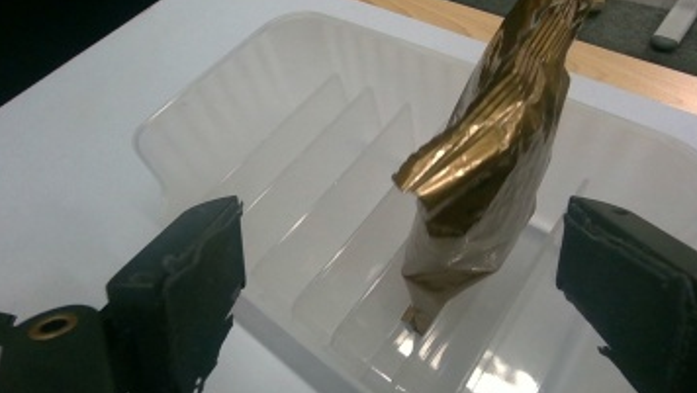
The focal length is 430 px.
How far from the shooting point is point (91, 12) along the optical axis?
1.875ft

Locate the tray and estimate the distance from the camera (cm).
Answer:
[245, 88], 25.5 cm

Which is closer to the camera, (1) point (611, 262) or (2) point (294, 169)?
(1) point (611, 262)

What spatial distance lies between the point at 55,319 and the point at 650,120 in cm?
33.1

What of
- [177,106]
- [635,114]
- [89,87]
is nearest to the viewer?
[177,106]

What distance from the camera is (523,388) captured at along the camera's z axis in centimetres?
20.5

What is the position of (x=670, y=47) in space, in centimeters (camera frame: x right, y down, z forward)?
(89.4, -41.4, 113.7)

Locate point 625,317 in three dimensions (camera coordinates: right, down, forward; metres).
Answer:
(0.050, 0.022, 0.075)

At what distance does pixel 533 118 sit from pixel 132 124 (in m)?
0.356

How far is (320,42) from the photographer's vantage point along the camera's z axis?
258 millimetres

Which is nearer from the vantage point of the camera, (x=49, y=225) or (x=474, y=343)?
(x=474, y=343)

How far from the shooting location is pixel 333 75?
26.3 cm

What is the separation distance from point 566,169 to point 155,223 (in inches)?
10.29

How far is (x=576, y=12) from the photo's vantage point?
0.313 feet

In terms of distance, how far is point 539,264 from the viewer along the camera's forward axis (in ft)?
0.735

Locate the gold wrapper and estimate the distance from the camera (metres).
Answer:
(488, 159), 0.084 metres

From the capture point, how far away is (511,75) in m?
0.087

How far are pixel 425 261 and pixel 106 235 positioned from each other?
0.251 meters

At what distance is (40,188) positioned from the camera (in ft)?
1.108
